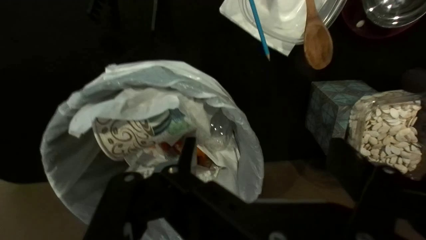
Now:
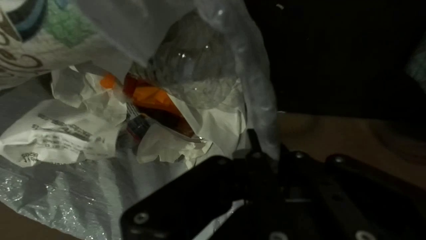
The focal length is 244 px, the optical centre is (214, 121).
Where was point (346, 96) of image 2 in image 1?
[274, 147]
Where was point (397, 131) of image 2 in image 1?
[314, 166]
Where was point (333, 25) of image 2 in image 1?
[251, 104]
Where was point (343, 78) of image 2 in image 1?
[268, 135]
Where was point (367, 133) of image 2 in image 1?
[295, 171]
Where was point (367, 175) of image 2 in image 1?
on the gripper
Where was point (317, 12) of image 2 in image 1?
[238, 97]
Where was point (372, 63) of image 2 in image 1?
[283, 123]
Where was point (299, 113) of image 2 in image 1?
hidden
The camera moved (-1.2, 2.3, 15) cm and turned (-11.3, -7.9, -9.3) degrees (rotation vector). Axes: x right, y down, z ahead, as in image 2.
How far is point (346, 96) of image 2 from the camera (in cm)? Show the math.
In image 1: (274, 147)
Lens distortion: small
Corrected for the turn = (274, 147) rotated by (11.3, 7.9, 9.3) degrees = (309, 111)
Parallax in x = 309 - 346 = -37 px
Pixels from centre = 309 - 214 = 95 px
Depth = (focal length * move right - pixels from centre * move ahead) / parallax = (244 * (-1.2) - 95 * 15) / (-37) = (-292.8 - 1425) / (-37) = -1717.8 / (-37) = 46.4 cm
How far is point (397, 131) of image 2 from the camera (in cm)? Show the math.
In image 1: (314, 166)
Lens distortion: small
Corrected for the turn = (314, 166) rotated by (11.3, 7.9, 9.3) degrees = (348, 138)
Parallax in x = 348 - 397 = -49 px
Pixels from centre = 348 - 214 = 134 px
Depth = (focal length * move right - pixels from centre * move ahead) / parallax = (244 * (-1.2) - 134 * 15) / (-49) = (-292.8 - 2010) / (-49) = -2302.8 / (-49) = 47.0 cm
